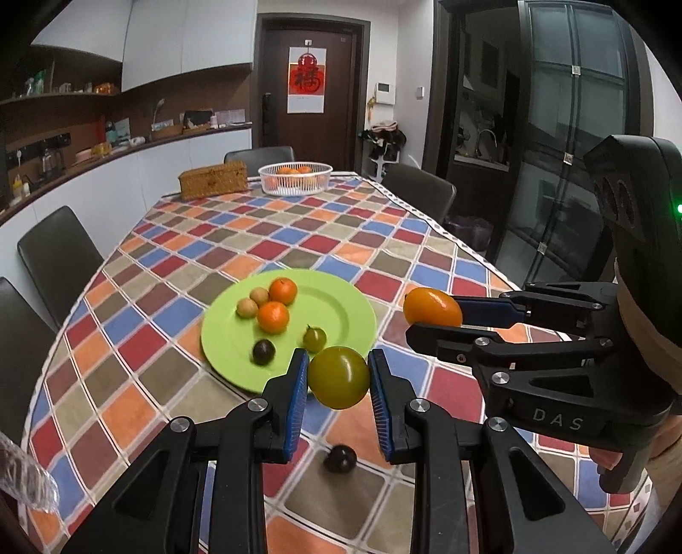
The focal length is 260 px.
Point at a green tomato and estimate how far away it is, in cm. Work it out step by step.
Position in the image: (337, 373)
Edges: (321, 350), (356, 403)
Apparent size = sqrt((356 - 321)**2 + (403 - 350)**2) = 64 px
True size ~ 2.8 cm
Distance from the camera = focal length * true size / apparent size = 260 * 2.8 / 64 = 11.4 cm
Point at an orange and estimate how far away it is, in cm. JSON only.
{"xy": [432, 306], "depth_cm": 14.6}
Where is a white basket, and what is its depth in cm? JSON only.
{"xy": [316, 181], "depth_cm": 83.7}
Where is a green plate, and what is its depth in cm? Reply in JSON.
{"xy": [327, 302], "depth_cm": 37.5}
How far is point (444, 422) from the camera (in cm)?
7.0
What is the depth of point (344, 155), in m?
2.337
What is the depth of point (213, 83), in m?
1.414
